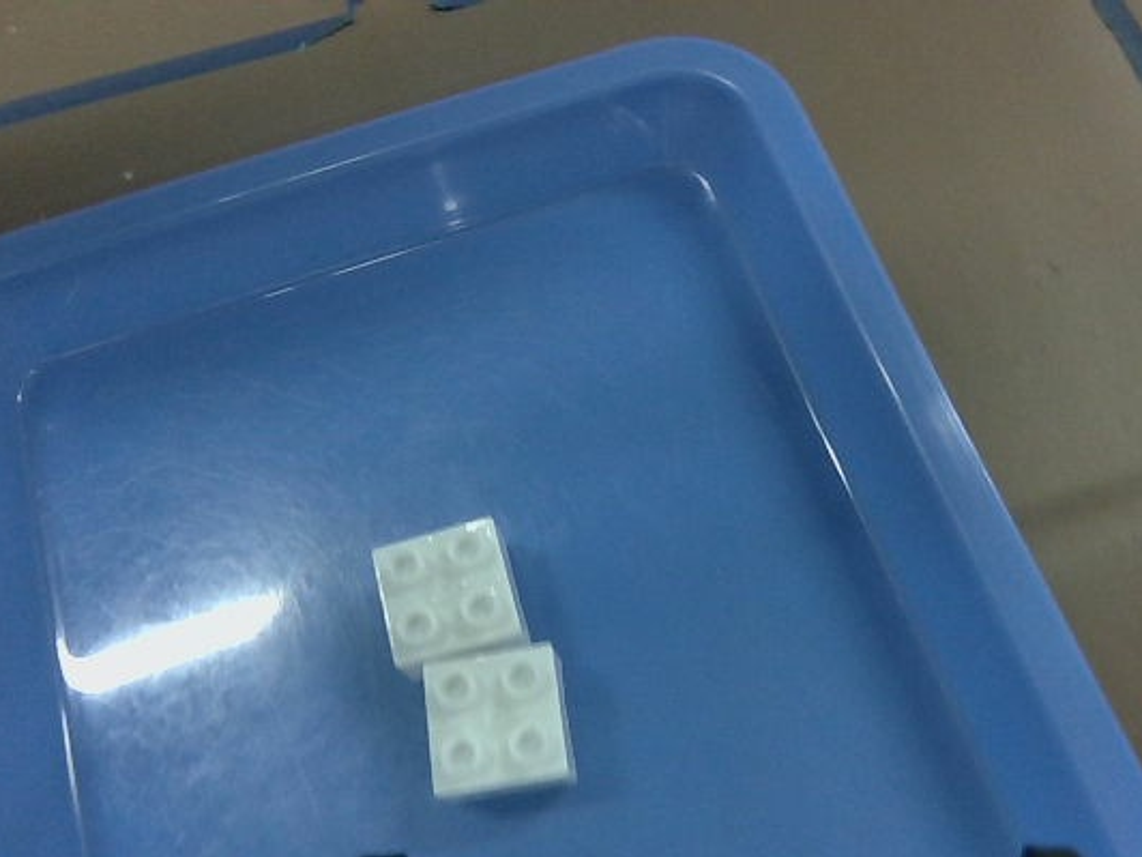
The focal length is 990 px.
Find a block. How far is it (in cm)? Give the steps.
Position in the image: (494, 707)
Endpoints: (485, 654), (505, 788)
Size in pixels = √((505 - 485)² + (788 - 654)²) = 135 px
Real size ≈ 3.2 cm
Distance = focal length × real size / size in pixels = 990 × 3.2 / 135 = 23.5 cm
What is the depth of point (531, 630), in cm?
26.5
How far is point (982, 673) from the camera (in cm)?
23.9
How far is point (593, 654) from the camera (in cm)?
26.2
